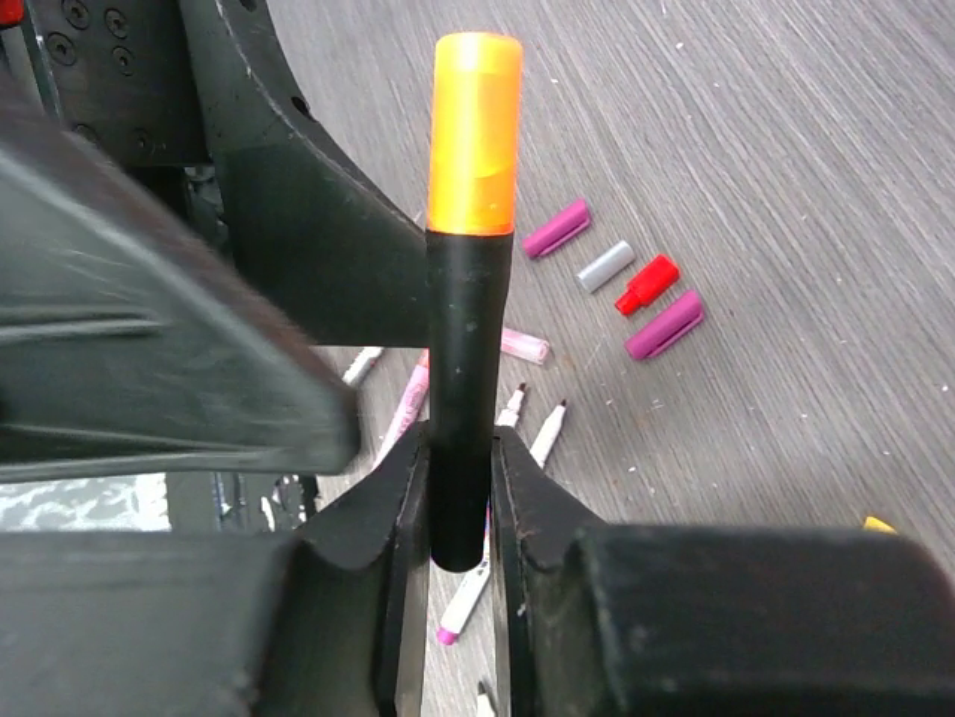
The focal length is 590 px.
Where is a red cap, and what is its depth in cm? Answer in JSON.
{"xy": [661, 272], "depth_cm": 28.8}
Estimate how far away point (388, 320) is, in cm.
15.2
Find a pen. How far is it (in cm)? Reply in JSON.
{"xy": [472, 182], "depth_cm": 10.1}
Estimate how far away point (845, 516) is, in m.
0.240
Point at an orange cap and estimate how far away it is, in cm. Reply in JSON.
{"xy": [475, 108], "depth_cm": 9.7}
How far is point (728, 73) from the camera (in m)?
0.314
